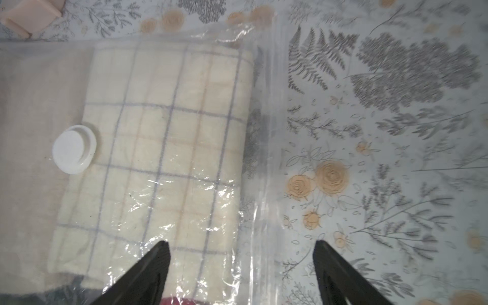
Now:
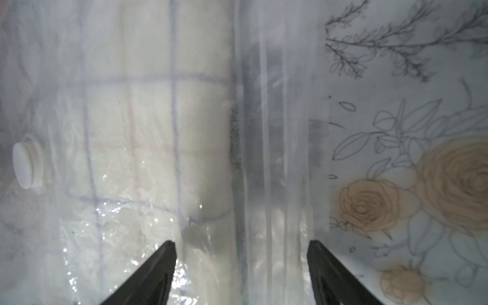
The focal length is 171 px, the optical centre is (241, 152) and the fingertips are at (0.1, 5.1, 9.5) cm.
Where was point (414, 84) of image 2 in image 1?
[314, 140]
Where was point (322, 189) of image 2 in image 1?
[282, 179]
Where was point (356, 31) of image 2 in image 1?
[295, 116]
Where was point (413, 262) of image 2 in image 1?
[314, 209]
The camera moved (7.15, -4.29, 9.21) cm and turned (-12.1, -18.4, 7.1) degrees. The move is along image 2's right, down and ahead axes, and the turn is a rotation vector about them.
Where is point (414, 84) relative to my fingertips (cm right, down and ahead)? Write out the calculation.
In image 1: (314, 140)
Lens distortion: small
Without the rotation = (314, 140) rotated by (12.1, 18.4, -7.1) degrees = (393, 79)
Shift in x = 393 − 414 = -21 px
Pixels from centre = 393 − 241 = 152 px
Depth = (focal length × move right − pixels from centre × move ahead) ÷ shift = (171 × 7.15 − 152 × 9.21) ÷ (-21) = (1222.65 − 1399.92) ÷ (-21) = -177.27 ÷ (-21) = 8.4 cm
Right of the camera ≈ 8.5 cm
Down from the camera ≈ -3.1 cm
Offset = (right, down, depth) − fingertips = (8.5, -3.1, 8.4) − (0.1, 5.1, 9.5) = (8.4, -8.2, -1.1) cm
Between the fingers? no
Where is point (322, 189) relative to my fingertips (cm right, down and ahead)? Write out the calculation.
In image 1: (282, 179)
Lens distortion: small
Without the rotation = (282, 179) rotated by (12.1, 18.4, -7.1) degrees = (348, 134)
Shift in y = 134 − 189 = -55 px
Pixels from centre = 134 − 152 = -18 px
Depth = (focal length × move down − pixels from centre × move ahead) ÷ shift = (171 × (-4.29) − (-18) × 9.21) ÷ (-55) = (-733.59 − (-165.78)) ÷ (-55) = -567.81 ÷ (-55) = 10.3 cm
Right of the camera = (x − centre x) × depth ÷ focal length = (322 − 241) × 10.3 ÷ 171 = 4.9 cm
Down from the camera = (y − centre y) × depth ÷ focal length = (189 − 152) × 10.3 ÷ 171 = 2.2 cm
Offset = (right, down, depth) − fingertips = (4.9, 2.2, 10.3) − (0.1, 5.1, 9.5) = (4.8, -2.9, 0.8) cm
Between the fingers? no
